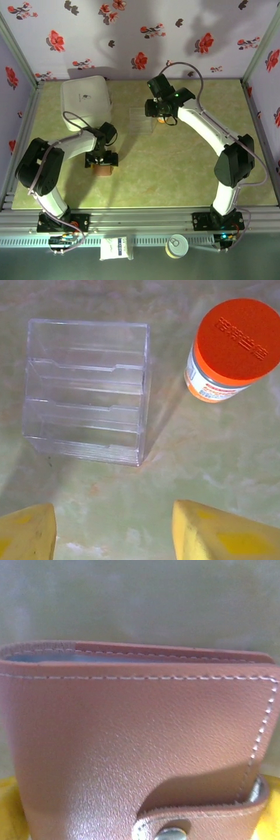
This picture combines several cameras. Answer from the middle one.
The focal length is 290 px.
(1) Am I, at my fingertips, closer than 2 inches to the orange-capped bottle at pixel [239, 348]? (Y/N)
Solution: N
